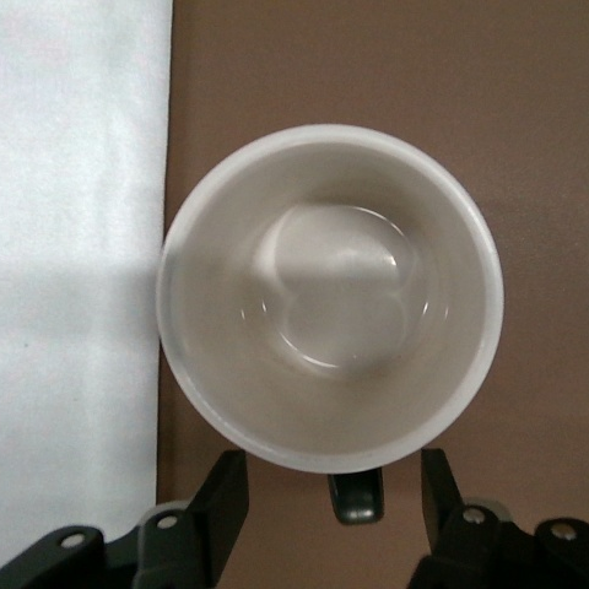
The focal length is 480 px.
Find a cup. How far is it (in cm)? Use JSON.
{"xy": [330, 287], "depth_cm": 21.2}
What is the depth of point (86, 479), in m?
0.220
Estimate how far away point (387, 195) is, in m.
0.180
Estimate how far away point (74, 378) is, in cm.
21.7
